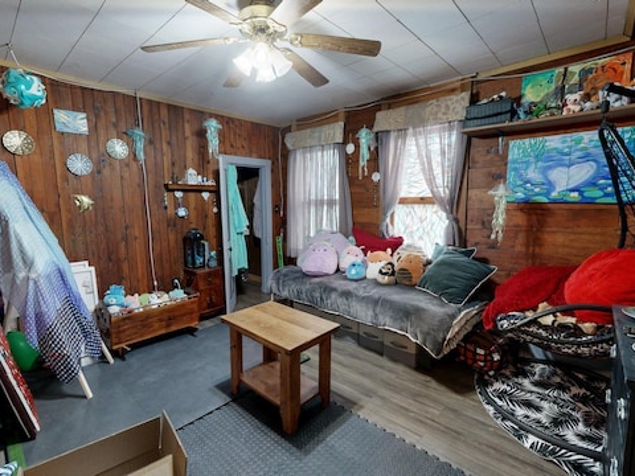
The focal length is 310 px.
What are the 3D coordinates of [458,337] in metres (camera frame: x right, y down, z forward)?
(1.07, 0.76, 2.42)

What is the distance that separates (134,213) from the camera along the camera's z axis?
10.6 feet

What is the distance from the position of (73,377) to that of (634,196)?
4159mm

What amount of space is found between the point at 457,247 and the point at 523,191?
2.34 feet

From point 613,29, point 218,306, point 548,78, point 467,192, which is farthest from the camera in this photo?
point 218,306

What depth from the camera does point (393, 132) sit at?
337 centimetres

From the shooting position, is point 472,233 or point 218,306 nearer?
point 472,233

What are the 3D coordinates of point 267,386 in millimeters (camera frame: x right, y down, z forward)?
(-336, 994, 2092)

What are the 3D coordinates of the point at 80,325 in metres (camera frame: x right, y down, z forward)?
(-1.83, 0.68, 2.38)

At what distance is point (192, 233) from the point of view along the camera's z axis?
3.55m

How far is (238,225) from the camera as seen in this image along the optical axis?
13.0 feet

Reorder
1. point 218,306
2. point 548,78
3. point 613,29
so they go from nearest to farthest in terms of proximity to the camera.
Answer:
point 613,29
point 548,78
point 218,306

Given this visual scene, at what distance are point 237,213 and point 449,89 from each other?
2690 millimetres

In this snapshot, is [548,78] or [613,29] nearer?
[613,29]

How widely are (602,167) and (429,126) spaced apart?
138 centimetres

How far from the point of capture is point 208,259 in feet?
12.1

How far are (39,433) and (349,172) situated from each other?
3.50 metres

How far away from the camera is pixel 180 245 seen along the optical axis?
3.61 metres

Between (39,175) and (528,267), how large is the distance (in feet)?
13.8

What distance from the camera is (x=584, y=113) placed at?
7.26 ft

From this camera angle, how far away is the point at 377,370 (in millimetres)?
2569

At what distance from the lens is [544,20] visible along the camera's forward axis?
1.97 metres

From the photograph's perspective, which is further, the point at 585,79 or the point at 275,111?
the point at 275,111
